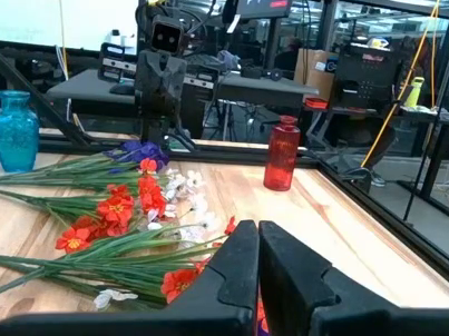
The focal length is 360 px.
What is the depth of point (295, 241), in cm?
8.7
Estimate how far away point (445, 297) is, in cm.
41.0
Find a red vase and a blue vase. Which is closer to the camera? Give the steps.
Red vase: at (285, 132), depth ≈ 62.9 cm
Blue vase: at (13, 122), depth ≈ 56.2 cm
Compare the depths: 56.2 < 62.9
Answer: blue vase
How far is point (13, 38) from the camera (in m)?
2.908
